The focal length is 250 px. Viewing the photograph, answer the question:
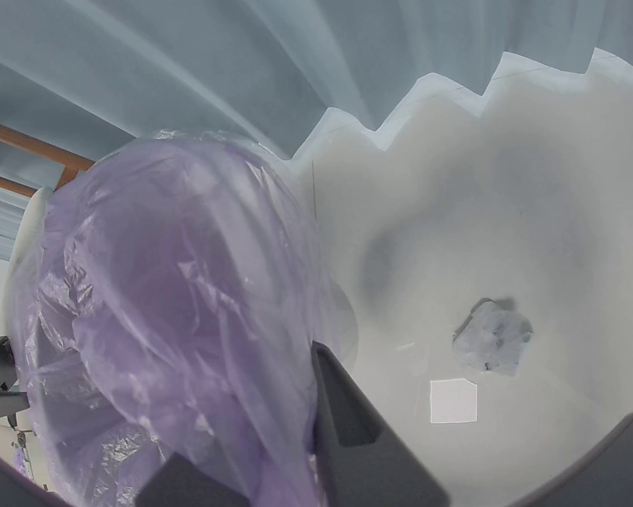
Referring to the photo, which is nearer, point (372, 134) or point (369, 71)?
point (369, 71)

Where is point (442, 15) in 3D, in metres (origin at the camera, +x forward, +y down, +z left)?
(0.261, -0.357, -0.209)

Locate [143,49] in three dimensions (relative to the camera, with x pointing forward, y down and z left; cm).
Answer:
(21.6, -26.7, 22.6)

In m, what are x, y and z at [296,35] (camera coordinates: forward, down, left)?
(0.302, -0.337, 0.024)

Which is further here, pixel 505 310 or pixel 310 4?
pixel 505 310

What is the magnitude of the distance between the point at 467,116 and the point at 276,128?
0.362 metres

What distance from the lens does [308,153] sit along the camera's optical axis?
1.798 ft

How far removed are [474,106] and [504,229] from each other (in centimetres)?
23.2

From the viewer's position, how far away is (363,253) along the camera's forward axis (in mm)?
443

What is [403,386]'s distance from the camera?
36.2 centimetres

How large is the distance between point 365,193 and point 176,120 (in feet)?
1.322

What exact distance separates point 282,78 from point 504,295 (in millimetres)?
490

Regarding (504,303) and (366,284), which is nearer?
(504,303)

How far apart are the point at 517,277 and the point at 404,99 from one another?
0.392 metres

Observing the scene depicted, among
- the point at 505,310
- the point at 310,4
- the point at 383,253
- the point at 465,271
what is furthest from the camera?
the point at 383,253

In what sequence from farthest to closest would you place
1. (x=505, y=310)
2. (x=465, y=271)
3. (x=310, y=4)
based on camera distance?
(x=465, y=271), (x=505, y=310), (x=310, y=4)

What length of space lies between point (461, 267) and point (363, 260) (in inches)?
6.36

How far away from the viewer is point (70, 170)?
12.37 inches

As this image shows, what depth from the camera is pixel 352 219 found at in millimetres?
466

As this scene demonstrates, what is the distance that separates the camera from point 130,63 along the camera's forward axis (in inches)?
10.88

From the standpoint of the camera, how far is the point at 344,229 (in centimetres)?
46.9

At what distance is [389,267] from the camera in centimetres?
41.6

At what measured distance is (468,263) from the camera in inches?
13.95
